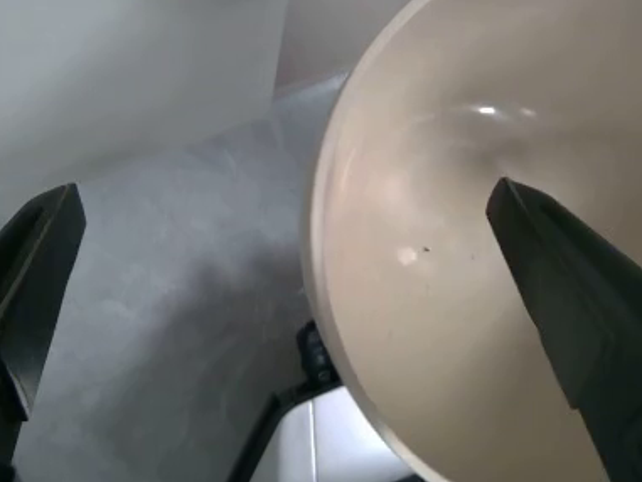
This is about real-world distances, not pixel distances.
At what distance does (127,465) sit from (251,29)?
551mm

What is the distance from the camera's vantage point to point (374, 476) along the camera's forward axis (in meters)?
0.485

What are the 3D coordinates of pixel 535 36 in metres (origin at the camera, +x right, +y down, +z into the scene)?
(0.065, -0.063, 0.177)

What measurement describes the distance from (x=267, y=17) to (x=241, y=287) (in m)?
0.382

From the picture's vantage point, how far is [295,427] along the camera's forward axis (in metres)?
0.474

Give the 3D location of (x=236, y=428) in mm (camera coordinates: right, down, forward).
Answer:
(-109, 238, 690)

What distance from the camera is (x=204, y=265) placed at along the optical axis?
0.688 meters

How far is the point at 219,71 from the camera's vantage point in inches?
17.71

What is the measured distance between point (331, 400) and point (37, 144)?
0.337 meters

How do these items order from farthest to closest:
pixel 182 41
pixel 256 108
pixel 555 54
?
pixel 256 108 → pixel 182 41 → pixel 555 54

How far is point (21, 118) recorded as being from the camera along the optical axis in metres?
0.386

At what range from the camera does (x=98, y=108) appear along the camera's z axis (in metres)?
0.427

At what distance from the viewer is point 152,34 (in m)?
0.348

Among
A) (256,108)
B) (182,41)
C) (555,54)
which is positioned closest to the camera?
(555,54)

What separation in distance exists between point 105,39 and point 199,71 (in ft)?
0.367

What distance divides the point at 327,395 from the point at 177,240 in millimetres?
309

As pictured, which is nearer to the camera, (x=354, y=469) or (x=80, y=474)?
(x=354, y=469)

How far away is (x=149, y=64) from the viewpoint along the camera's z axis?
390 mm

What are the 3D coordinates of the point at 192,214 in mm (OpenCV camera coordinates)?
(-165, -33, 687)

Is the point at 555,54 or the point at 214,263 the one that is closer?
the point at 555,54

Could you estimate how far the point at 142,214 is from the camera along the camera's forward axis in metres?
0.675

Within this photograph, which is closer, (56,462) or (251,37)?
(251,37)

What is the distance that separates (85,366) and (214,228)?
240 mm
